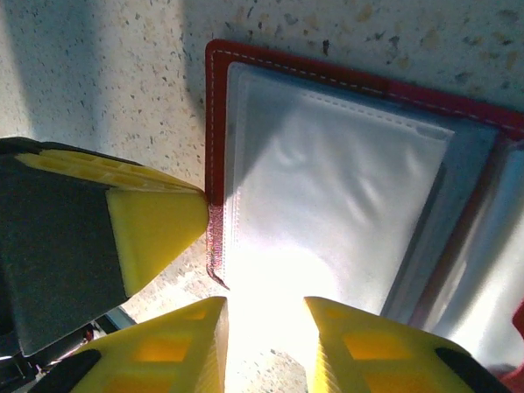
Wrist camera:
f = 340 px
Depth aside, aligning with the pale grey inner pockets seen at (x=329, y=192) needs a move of 16 millimetres to the right and 32 millimetres up.
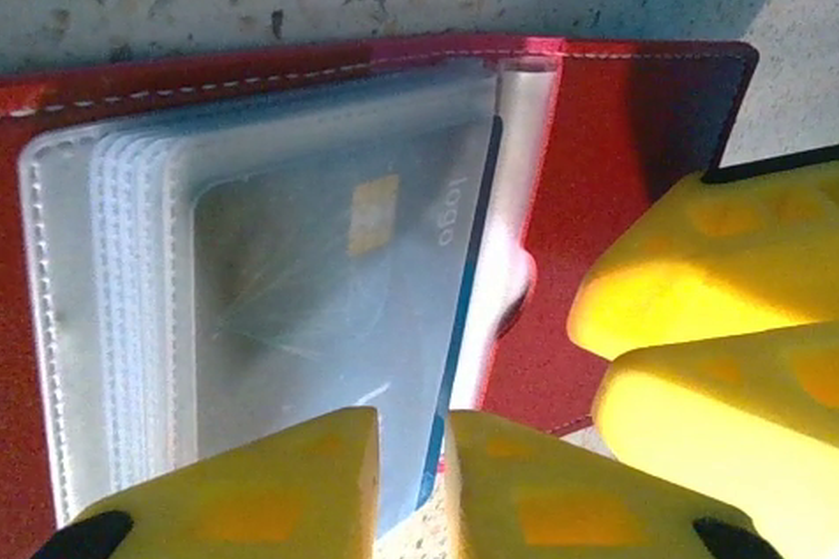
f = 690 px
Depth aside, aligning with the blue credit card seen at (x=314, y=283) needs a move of 13 millimetres to the left and 19 millimetres up.
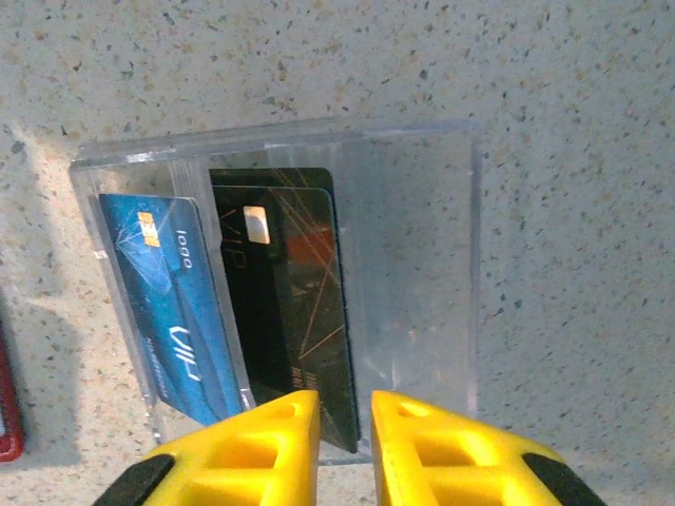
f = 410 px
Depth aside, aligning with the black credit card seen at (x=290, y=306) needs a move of 16 millimetres to the left and 6 millimetres up.
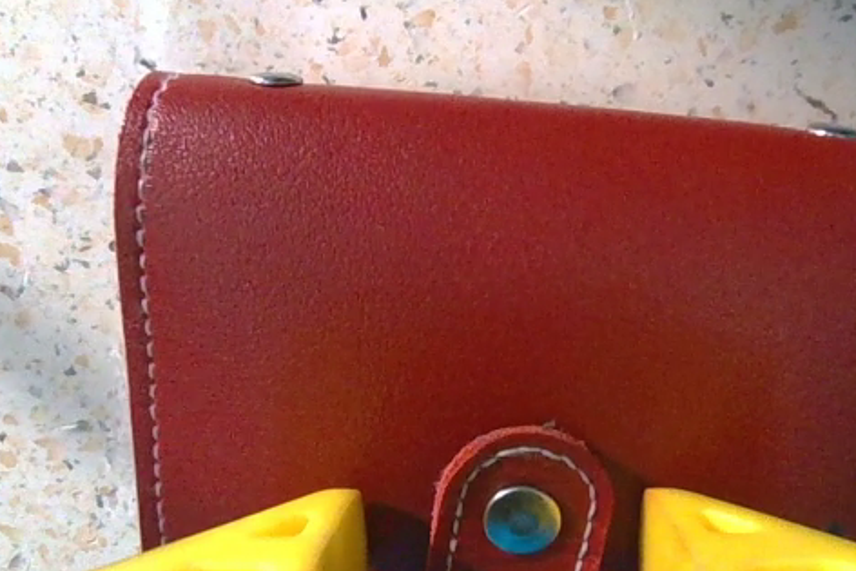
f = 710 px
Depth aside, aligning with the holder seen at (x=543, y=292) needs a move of 5 millimetres to the right and 31 millimetres up.
